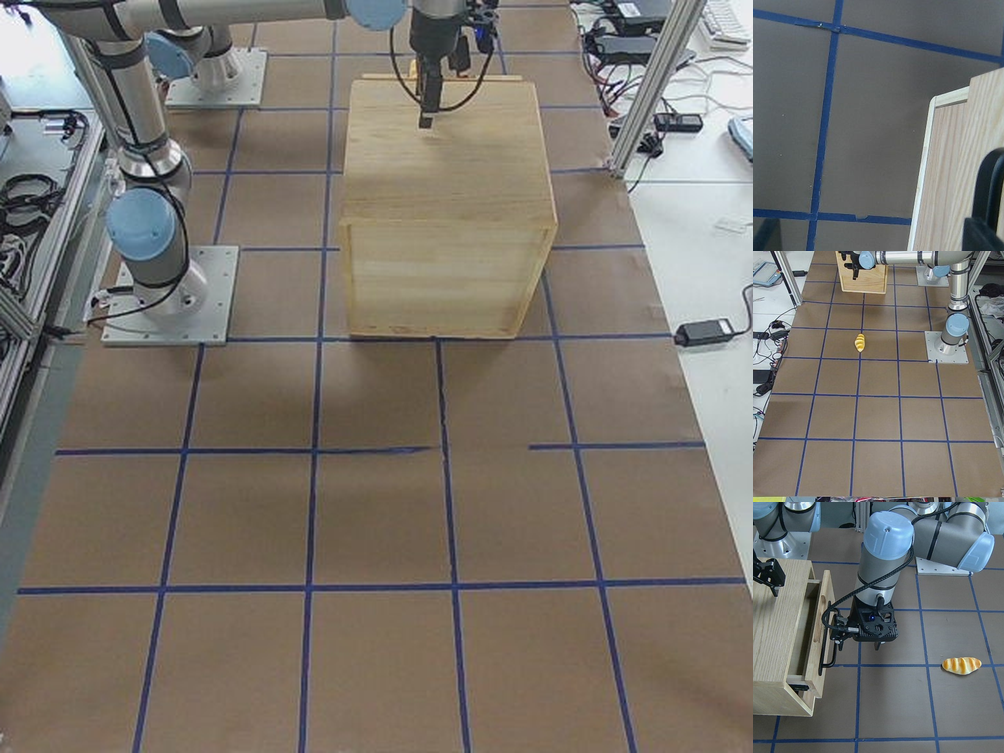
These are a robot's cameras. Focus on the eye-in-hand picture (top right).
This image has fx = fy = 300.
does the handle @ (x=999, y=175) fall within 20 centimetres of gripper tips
Yes
